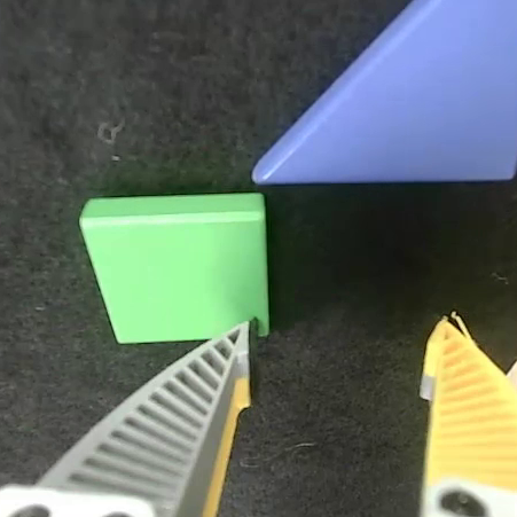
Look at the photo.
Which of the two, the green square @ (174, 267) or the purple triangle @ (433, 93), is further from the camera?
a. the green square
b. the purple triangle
a. the green square

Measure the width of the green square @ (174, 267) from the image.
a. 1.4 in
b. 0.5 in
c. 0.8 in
a. 1.4 in

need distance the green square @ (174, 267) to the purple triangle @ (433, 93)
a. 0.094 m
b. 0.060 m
b. 0.060 m

